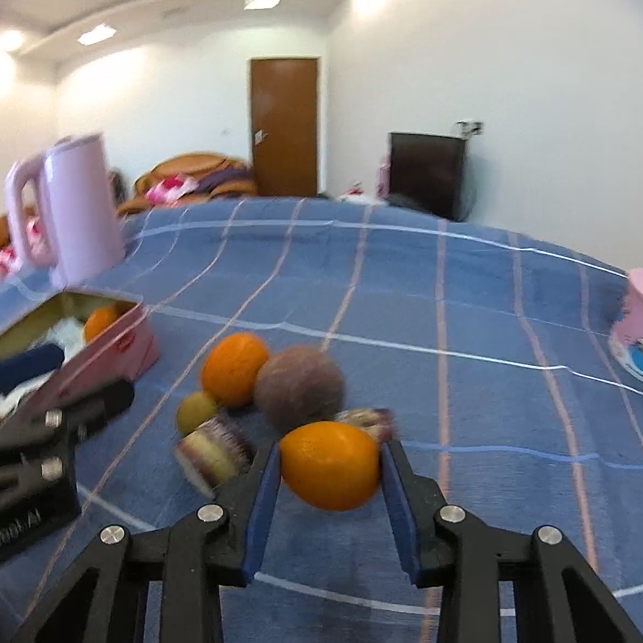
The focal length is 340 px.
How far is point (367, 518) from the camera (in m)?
0.145
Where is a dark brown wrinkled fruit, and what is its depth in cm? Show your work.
Location: (301, 384)
Opposite edges: (254, 400), (342, 373)
Apparent span = √((342 − 254)² + (400 − 373)²) = 92 px
Real span ≈ 4.6 cm
Distance from the camera = focal length × real span / apparent span = 340 × 4.6 / 92 = 17.0 cm
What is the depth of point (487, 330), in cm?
27.3
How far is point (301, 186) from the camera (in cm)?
394.1
